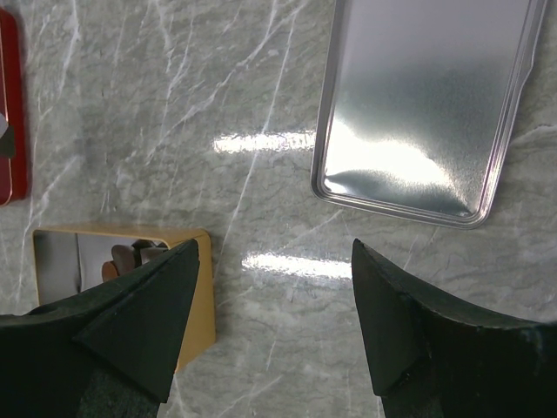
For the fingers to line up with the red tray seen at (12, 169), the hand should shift 32.6 cm to the left.
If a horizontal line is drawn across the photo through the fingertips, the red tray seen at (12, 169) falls above it.
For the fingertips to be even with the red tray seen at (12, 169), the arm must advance 21.3 cm.
